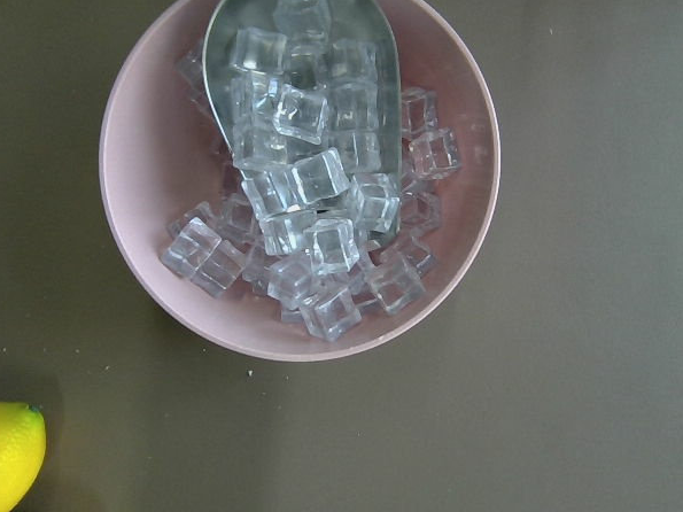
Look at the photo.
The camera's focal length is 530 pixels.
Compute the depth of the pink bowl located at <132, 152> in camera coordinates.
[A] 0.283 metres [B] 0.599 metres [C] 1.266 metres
[A] 0.283 metres

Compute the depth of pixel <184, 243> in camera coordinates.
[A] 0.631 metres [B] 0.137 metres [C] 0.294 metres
[C] 0.294 metres

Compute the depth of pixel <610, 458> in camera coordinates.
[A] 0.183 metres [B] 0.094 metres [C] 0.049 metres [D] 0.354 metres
[D] 0.354 metres

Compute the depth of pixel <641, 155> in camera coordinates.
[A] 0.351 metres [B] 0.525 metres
[A] 0.351 metres

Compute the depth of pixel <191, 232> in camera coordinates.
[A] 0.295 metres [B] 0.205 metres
[A] 0.295 metres

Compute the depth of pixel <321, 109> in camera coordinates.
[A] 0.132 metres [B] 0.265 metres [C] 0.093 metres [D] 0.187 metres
[B] 0.265 metres

